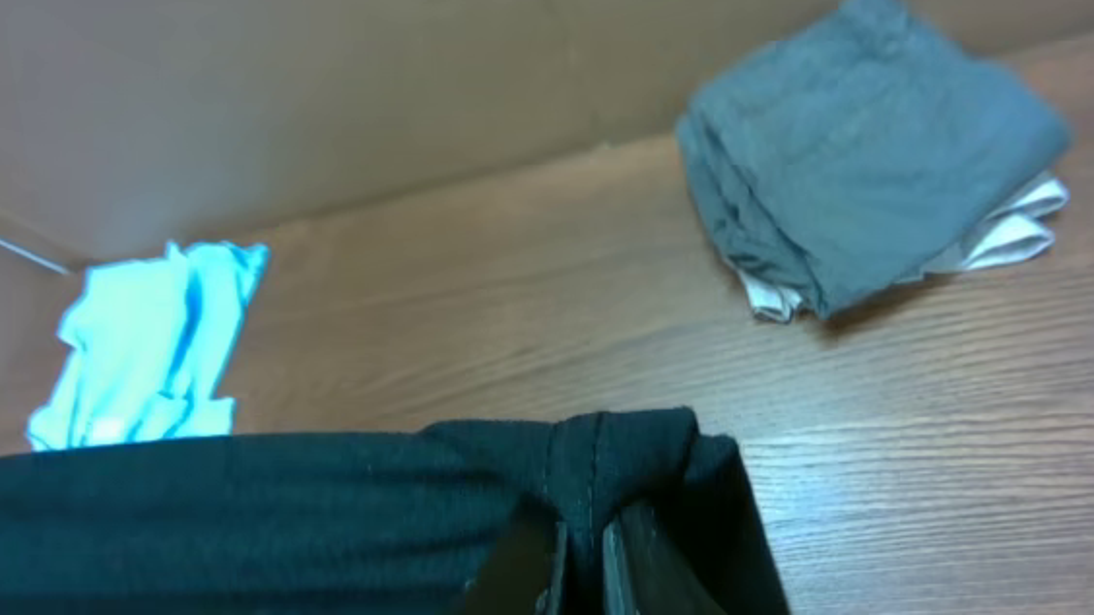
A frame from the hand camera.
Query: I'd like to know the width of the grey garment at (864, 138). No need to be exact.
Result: That'd be about 28 centimetres.
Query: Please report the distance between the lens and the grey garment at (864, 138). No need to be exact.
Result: Maybe 57 centimetres.
